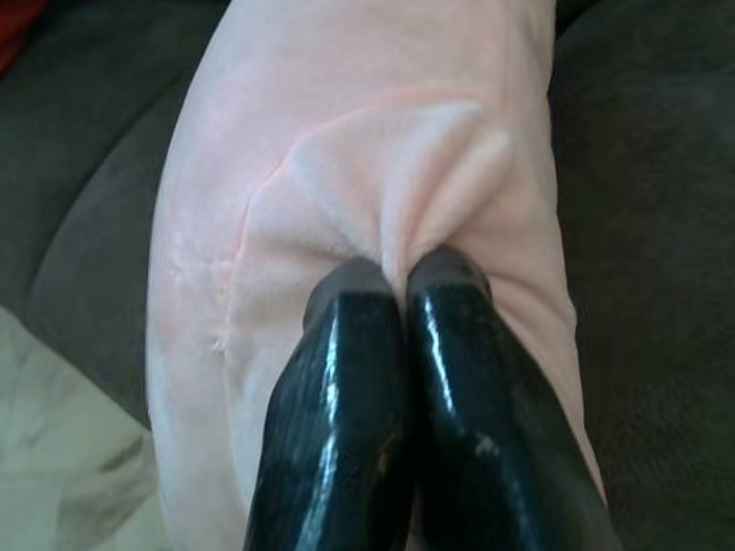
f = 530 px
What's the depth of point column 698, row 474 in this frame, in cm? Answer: Roughly 24.9 cm.
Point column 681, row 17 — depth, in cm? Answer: Roughly 36.1 cm.
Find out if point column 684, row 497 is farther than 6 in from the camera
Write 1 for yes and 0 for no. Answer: 1
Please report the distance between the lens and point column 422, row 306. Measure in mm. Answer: Roughly 72 mm.
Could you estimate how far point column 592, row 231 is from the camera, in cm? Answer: Roughly 32.1 cm.
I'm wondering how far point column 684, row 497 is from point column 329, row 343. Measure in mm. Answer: Roughly 254 mm.
